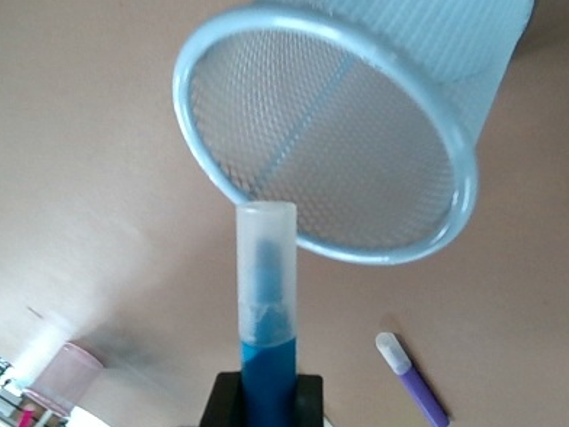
> Estimate the distance between the camera and the marker @ column 267, row 355.
It's about 14.3 centimeters away.
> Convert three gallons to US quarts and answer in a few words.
Twelve quarts
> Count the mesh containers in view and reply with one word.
One
> So how far away from us is the point at column 547, row 403 in this picture?
Around 38.3 centimeters.
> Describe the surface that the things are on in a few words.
A plain brown surface
> What depth would a depth sensor at the camera report for the point at column 498, row 92?
Roughly 22.3 centimeters.
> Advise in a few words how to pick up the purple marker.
Grip it across its barrel
> Depth reading at the point at column 516, row 35?
It's about 17.0 centimeters away.
